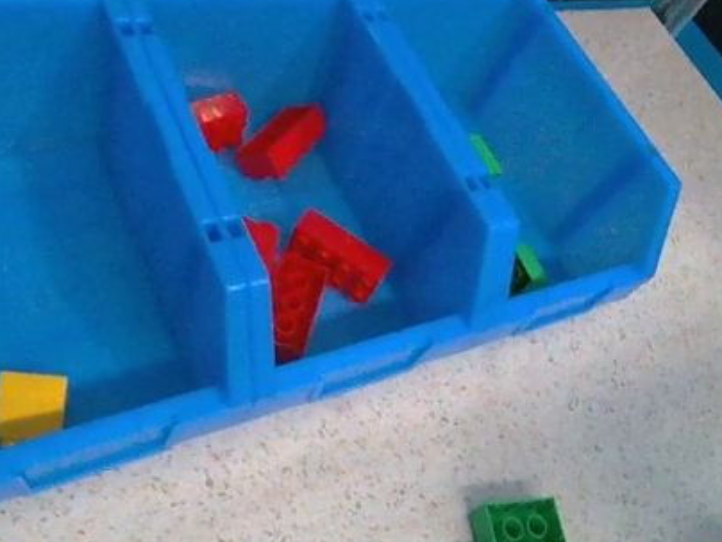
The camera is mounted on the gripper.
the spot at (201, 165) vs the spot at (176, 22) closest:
The spot at (201, 165).
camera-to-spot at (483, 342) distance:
0.448m.
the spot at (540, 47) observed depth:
0.521m.
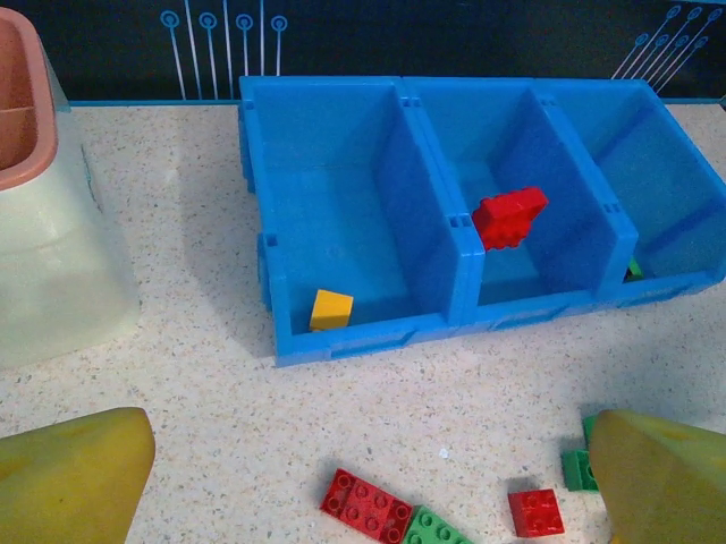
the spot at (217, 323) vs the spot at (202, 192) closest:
The spot at (217, 323).
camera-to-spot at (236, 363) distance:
0.373m.
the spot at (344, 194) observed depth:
0.478m.
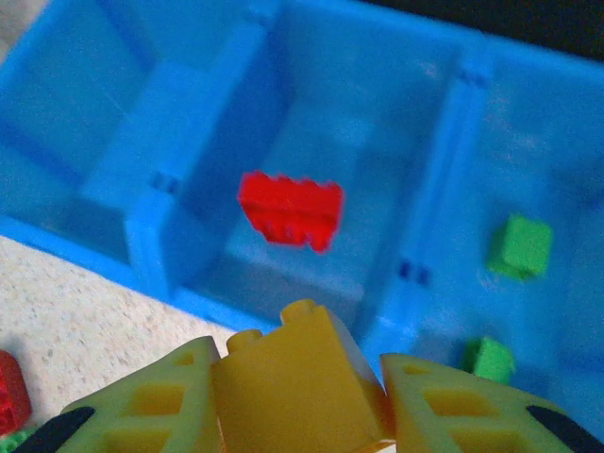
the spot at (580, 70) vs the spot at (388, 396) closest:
The spot at (388, 396).
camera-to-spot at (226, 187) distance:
0.282m.
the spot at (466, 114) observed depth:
0.225m.
